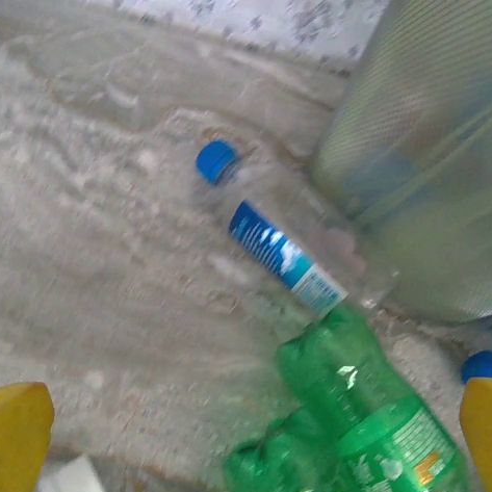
If the photo is rotated 180 degrees, on which side of the green bottle at column 396, row 451 does the Pocari bottle at column 295, row 234 appear, right or left?
(1) right
(2) left
(1) right
Which way would a fan aimed from the Pocari bottle at column 295, row 234 at the blue cap at column 216, row 155 push the air, left or right as seen by the camera?
(1) left
(2) right
(1) left
Moving straight at a fixed speed, which of the blue cap at column 216, row 155 or the green bottle at column 396, row 451 would take the camera more seconds to touch?
(1) the green bottle
(2) the blue cap
(2) the blue cap
Is the claim 'the green bottle at column 396, row 451 is nearer the camera than the blue cap at column 216, row 155' false?
(1) no
(2) yes
(1) no
In OpenGL-style texture coordinates with v = 0 at the bottom of the image, which has the smaller v, the green bottle at column 396, row 451 or the blue cap at column 216, row 155?
(1) the blue cap
(2) the green bottle
(2) the green bottle
Would the claim that the blue cap at column 216, row 155 is larger than the Pocari bottle at column 295, row 234 be incorrect for the real objects?
(1) no
(2) yes
(2) yes
